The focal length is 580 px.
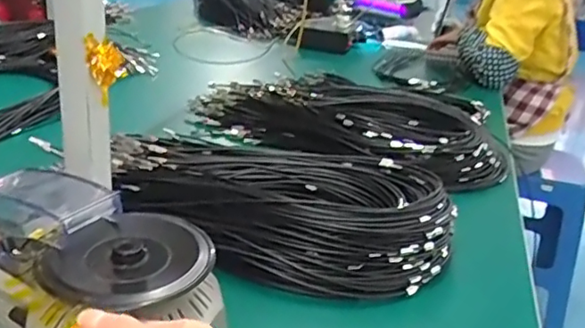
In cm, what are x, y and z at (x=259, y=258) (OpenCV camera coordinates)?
(-3.5, 10.1, 61.4)

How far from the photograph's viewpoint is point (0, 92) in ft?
3.950

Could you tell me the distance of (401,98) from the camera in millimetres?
1109

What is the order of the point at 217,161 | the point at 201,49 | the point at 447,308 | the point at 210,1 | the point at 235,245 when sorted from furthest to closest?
1. the point at 210,1
2. the point at 201,49
3. the point at 447,308
4. the point at 217,161
5. the point at 235,245

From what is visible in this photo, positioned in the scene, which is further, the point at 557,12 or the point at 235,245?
the point at 557,12

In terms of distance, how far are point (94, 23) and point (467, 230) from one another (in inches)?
31.34

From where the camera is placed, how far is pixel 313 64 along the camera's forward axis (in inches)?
61.71

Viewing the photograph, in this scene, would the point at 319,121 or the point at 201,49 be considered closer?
the point at 319,121

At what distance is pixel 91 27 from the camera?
48.7cm

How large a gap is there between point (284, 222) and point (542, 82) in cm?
116.5

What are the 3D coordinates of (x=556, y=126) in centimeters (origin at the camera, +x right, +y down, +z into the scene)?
(72.4, -10.4, 158.7)

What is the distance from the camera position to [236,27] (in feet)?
6.163

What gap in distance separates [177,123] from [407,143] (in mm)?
434

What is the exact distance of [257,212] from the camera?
2.098 ft

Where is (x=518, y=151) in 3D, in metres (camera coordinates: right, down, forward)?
(0.623, -0.033, 1.597)

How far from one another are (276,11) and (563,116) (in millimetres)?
917

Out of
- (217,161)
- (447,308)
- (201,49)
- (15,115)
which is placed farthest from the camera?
(201,49)

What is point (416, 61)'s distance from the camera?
1.667 metres

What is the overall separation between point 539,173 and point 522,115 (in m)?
0.224

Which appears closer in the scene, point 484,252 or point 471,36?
point 484,252

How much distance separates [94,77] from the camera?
1.637 feet

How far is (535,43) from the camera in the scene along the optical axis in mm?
1515

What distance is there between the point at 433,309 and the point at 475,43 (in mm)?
729
